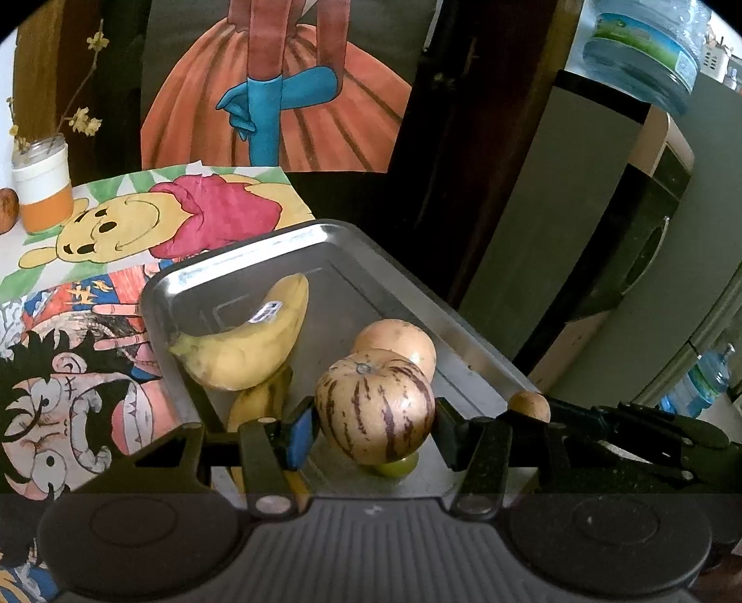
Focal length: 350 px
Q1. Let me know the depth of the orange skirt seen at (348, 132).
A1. About 27.9in

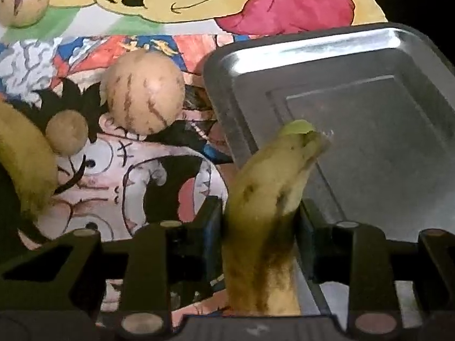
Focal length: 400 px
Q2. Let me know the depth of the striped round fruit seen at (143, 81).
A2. About 8.9in

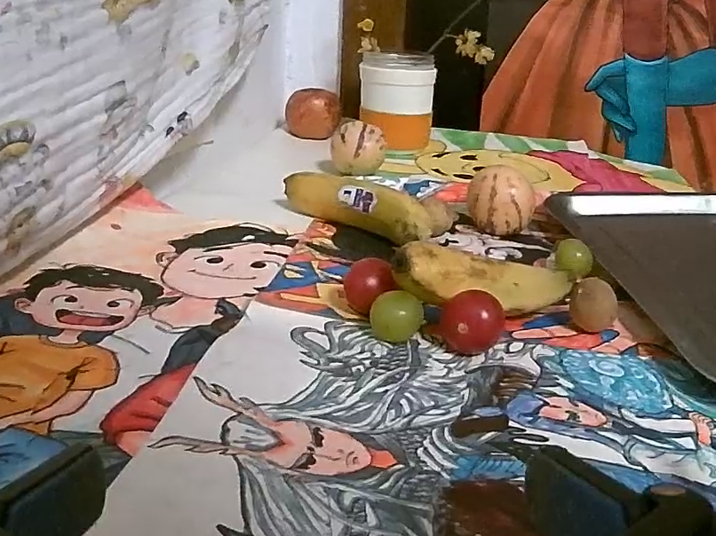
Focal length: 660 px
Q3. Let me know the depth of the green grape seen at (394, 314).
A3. About 12.1in

